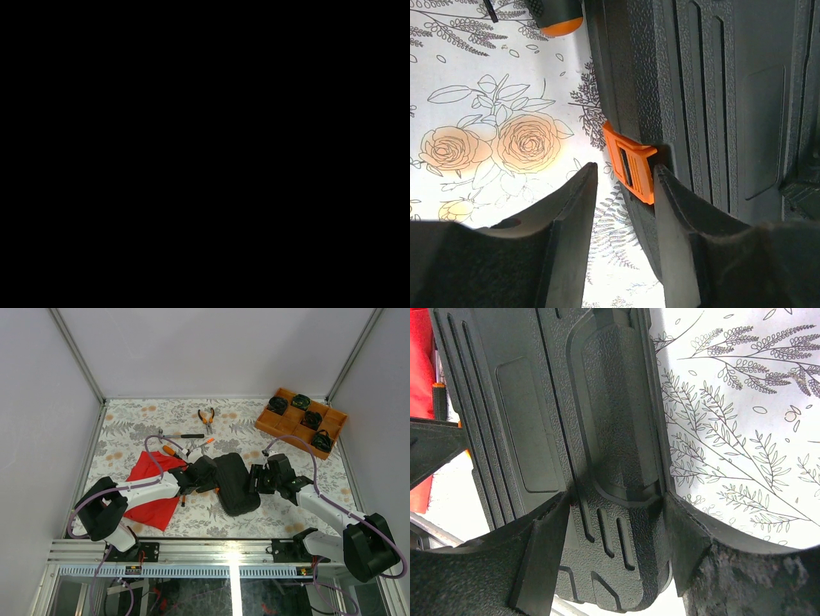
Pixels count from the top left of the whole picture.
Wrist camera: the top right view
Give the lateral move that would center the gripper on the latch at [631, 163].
0.004m right

